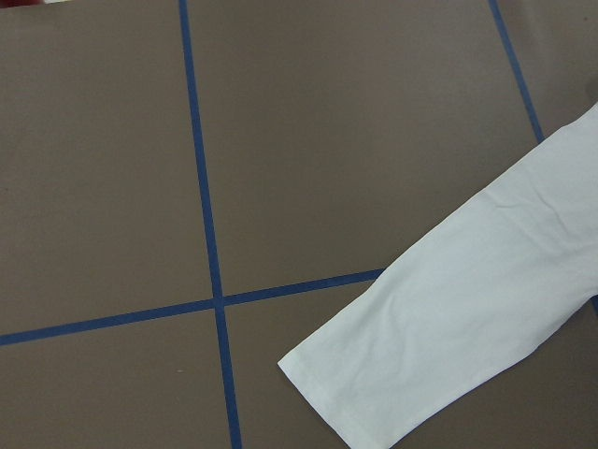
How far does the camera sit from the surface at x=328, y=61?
Approximately 21.0 in.
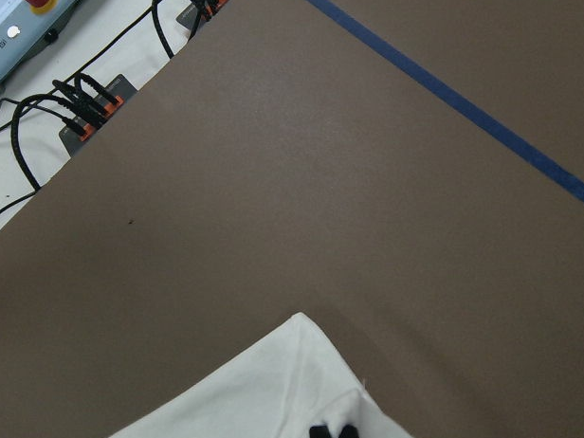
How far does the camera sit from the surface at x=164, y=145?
Approximately 13.0 in.
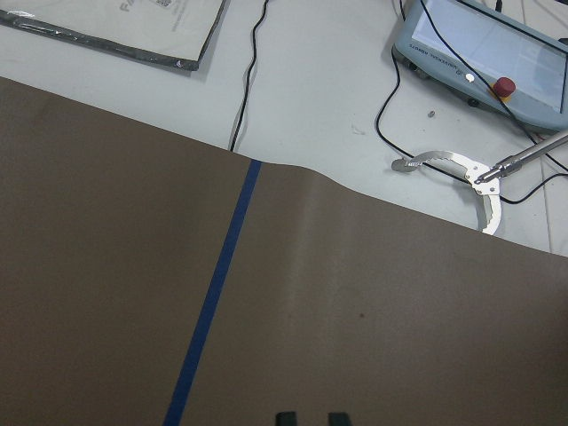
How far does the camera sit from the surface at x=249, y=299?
Approximately 12.7 in.
